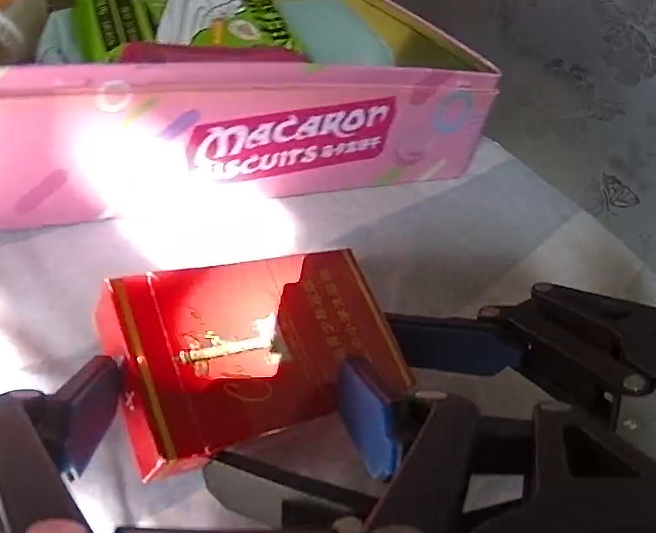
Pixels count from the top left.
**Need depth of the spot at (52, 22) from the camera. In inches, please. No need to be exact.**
11 inches

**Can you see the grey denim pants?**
No

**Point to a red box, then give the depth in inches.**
(241, 357), 6 inches

